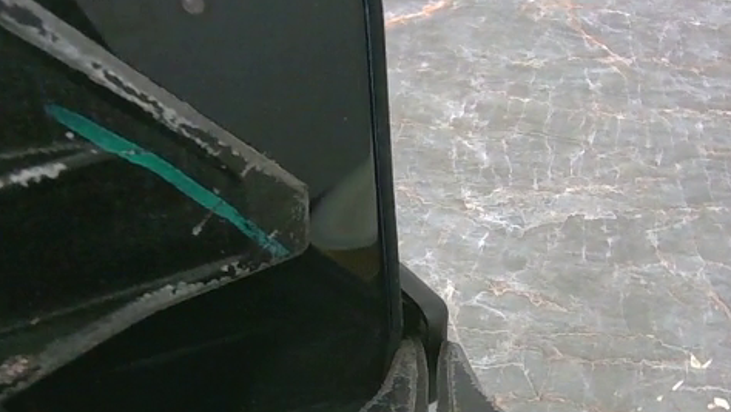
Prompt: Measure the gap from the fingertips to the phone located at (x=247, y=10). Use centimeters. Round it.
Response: Approximately 9 cm

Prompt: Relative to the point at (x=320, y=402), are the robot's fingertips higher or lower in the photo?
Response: Higher

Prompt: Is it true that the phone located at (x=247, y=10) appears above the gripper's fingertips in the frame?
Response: Yes

